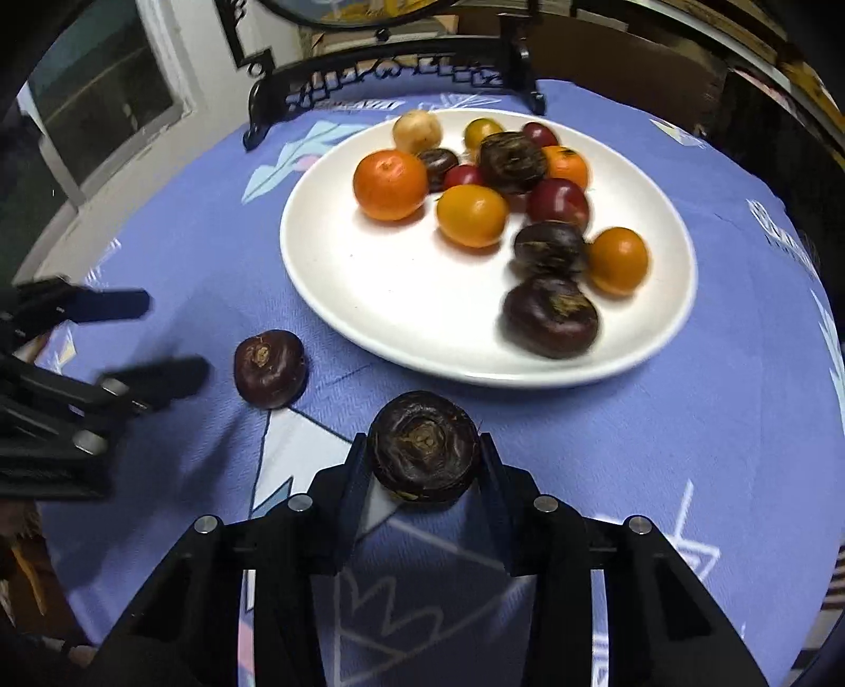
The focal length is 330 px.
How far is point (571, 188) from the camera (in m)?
0.147
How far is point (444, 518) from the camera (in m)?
0.123
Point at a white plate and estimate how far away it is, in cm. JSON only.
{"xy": [418, 302], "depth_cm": 16.3}
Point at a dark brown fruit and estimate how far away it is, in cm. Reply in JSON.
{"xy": [423, 452], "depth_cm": 10.7}
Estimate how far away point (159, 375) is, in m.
0.089
